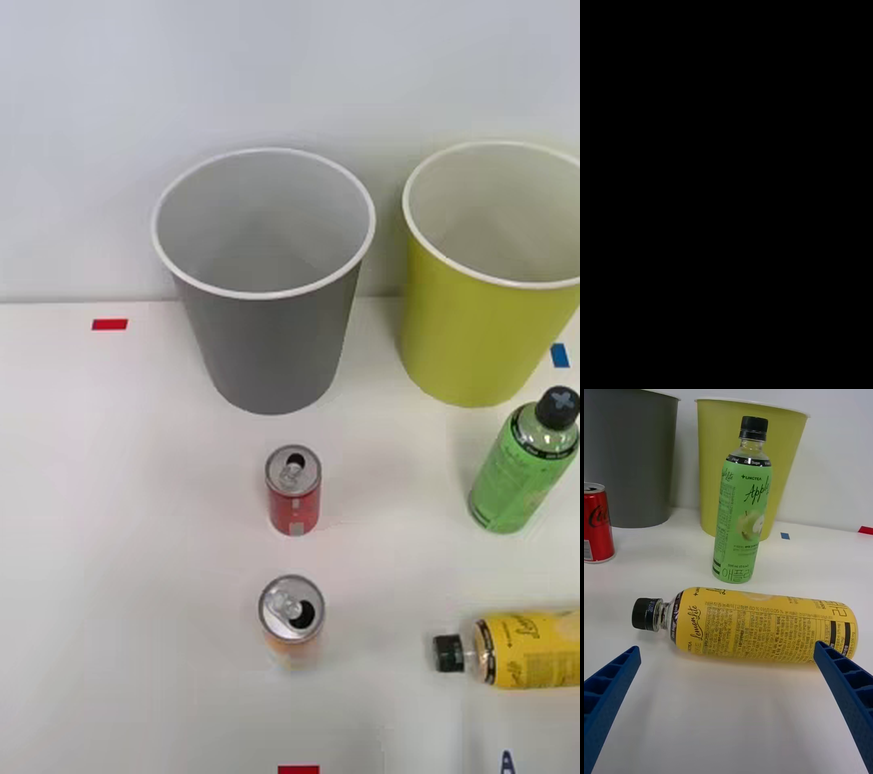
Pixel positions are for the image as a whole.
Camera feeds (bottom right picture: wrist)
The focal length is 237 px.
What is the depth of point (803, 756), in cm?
17.2
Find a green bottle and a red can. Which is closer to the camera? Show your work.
Green bottle: pixel (741, 509), depth ≈ 28.8 cm
Red can: pixel (595, 530), depth ≈ 32.7 cm
Comparison: 28.8 < 32.7
Closer: green bottle
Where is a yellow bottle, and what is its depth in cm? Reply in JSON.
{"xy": [758, 624], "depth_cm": 20.4}
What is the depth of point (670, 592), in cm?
31.7
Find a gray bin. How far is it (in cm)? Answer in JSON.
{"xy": [629, 455], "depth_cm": 40.7}
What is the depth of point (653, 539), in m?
0.451
